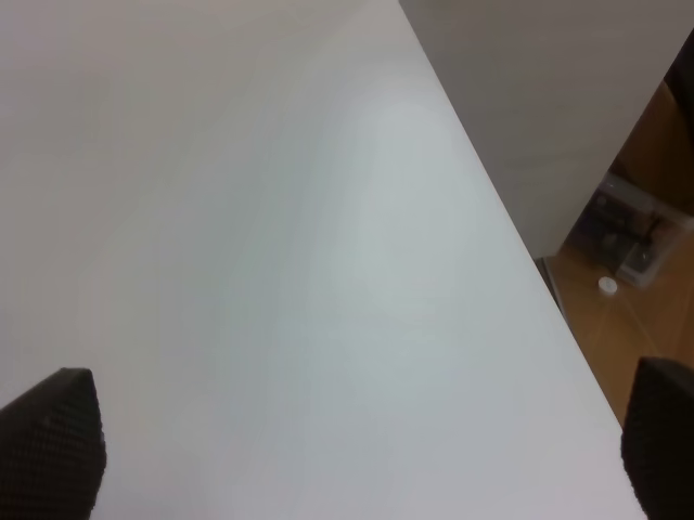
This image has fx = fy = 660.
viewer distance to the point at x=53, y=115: 49.7 centimeters
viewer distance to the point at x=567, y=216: 122.2 centimeters
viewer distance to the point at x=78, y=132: 48.8 centimeters
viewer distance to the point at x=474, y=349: 41.1 centimeters
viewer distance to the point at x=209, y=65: 56.3 centimeters
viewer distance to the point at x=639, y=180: 128.1 centimeters
